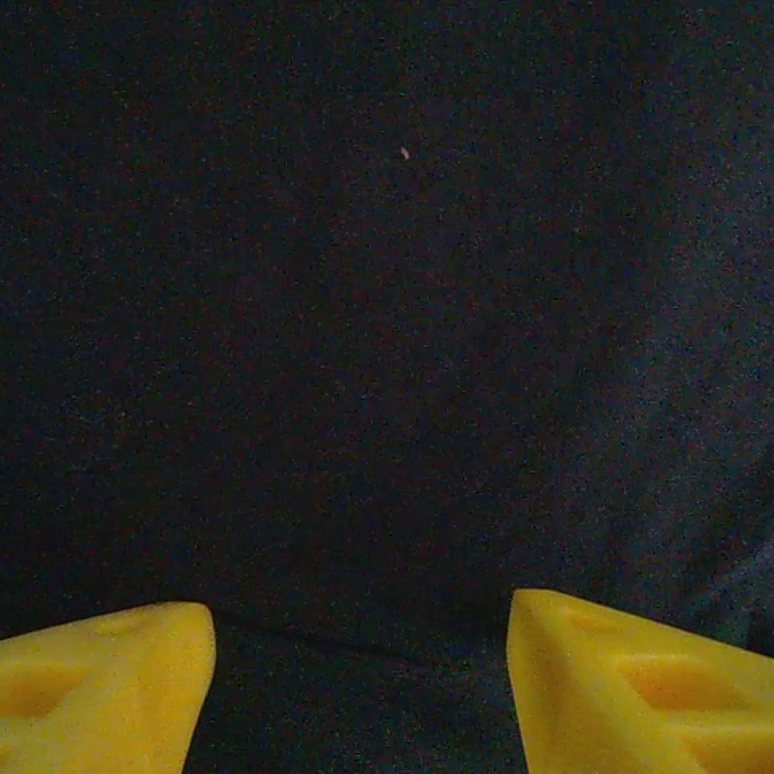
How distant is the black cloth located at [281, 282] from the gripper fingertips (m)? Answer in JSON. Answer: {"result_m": 0.053}
